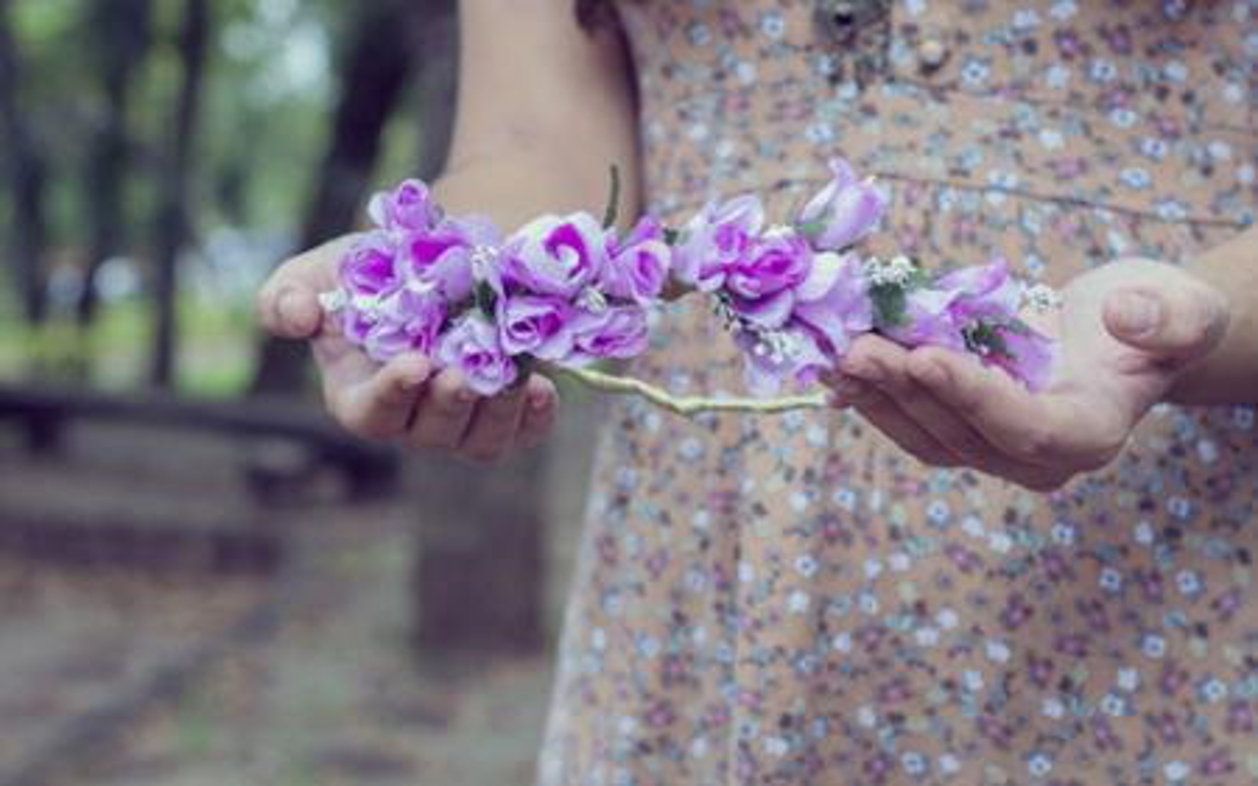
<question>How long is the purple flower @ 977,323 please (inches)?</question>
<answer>approx. 1.5 in</answer>
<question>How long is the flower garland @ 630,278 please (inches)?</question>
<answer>approx. 7.1 in</answer>
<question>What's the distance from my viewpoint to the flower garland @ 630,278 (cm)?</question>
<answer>approx. 70.3 cm</answer>
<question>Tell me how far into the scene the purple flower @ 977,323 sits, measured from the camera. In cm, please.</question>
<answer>approx. 70.1 cm</answer>
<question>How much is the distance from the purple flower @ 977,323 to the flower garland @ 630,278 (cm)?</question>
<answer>approx. 8.6 cm</answer>
